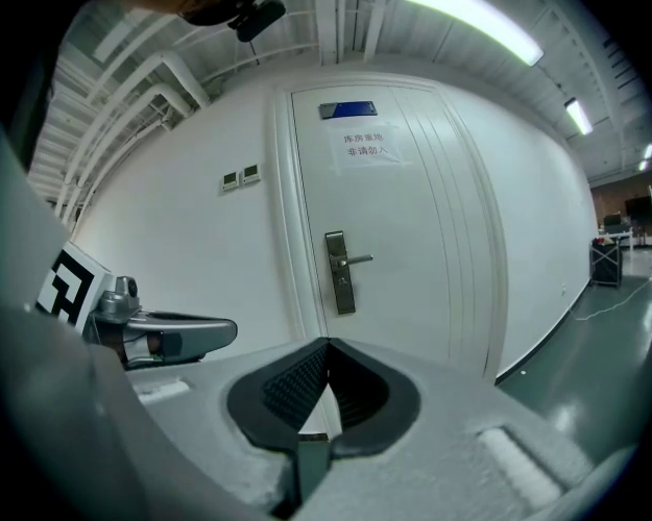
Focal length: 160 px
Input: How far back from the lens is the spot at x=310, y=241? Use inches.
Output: 24.1 inches.
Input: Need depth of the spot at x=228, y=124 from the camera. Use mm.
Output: About 618 millimeters from the camera.
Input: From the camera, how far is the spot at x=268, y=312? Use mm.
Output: 616 millimeters or so.
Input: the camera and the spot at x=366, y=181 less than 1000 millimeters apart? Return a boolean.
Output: true
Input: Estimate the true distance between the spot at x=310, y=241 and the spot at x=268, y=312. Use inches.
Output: It comes to 13.3 inches.
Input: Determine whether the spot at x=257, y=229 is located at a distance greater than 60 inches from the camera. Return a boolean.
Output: false
